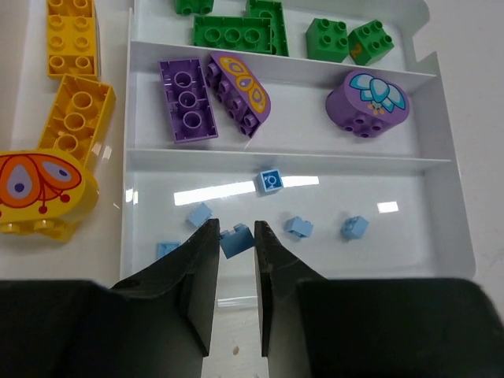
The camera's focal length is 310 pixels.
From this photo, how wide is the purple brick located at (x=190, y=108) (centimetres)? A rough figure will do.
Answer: Roughly 3 centimetres.
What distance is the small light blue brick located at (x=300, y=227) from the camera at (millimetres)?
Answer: Roughly 235 millimetres.
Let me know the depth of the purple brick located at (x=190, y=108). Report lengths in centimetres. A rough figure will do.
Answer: Roughly 22 centimetres.
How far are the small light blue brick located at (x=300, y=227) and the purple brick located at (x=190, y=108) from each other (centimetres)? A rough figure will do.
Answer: Roughly 12 centimetres.
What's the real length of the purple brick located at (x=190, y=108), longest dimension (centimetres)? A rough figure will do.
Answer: Roughly 6 centimetres.
